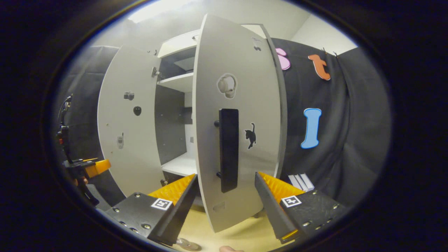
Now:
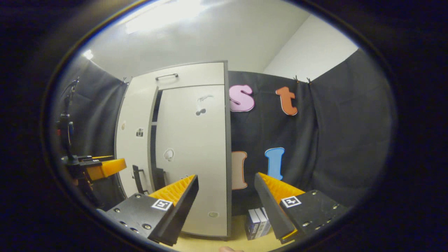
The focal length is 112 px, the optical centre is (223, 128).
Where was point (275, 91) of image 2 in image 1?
[308, 57]
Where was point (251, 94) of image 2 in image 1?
[285, 56]
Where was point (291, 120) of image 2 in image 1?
[326, 84]
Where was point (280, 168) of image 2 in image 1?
[317, 132]
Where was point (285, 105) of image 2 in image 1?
[318, 69]
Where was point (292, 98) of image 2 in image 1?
[323, 65]
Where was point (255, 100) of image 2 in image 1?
[290, 61]
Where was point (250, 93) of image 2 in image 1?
[284, 55]
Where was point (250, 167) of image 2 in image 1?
[289, 127]
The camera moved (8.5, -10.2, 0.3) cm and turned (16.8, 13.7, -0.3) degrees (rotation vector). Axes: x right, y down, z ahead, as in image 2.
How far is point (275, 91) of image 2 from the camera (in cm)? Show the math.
In image 1: (308, 57)
Lens distortion: too large to triangulate
Depth by eye ~ 75.8 cm
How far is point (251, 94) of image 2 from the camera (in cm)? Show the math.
In image 1: (285, 56)
Lens distortion: too large to triangulate
Depth by eye ~ 76.9 cm
